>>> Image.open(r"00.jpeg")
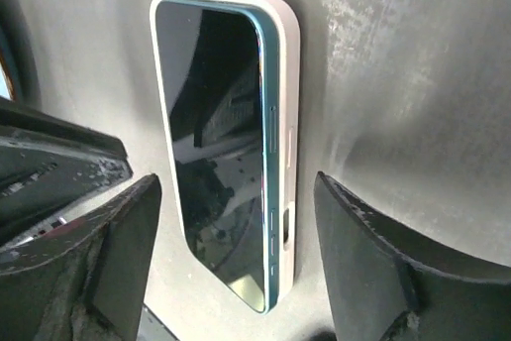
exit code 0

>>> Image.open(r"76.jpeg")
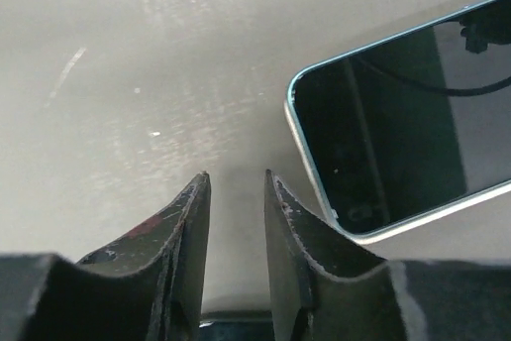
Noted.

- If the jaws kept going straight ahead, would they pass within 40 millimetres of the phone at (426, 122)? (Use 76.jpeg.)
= no
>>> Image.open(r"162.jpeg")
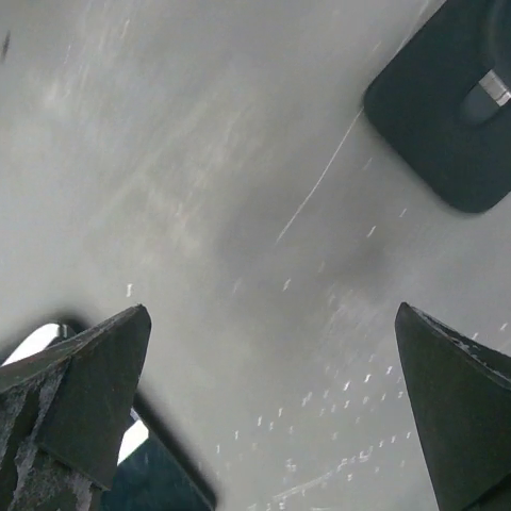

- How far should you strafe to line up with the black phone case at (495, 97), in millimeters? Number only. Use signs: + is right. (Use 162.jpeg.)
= 90
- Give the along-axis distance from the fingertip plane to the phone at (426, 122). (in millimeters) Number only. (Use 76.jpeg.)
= 20
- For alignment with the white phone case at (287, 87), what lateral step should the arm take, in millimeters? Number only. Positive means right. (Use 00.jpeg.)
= 19
